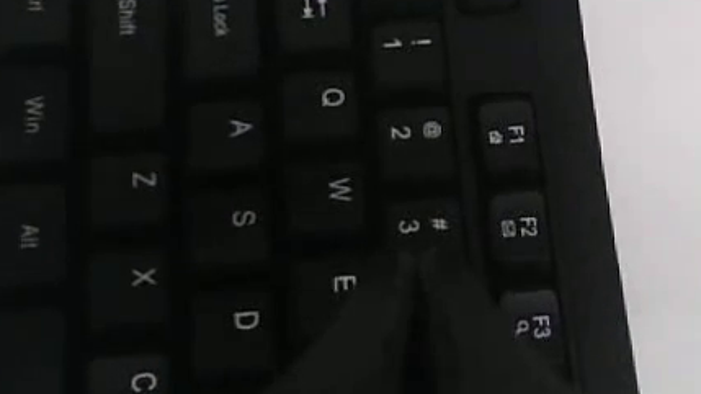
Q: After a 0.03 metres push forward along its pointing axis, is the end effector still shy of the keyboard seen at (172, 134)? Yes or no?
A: yes
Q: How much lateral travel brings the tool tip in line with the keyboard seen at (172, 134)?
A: 48 millimetres to the left
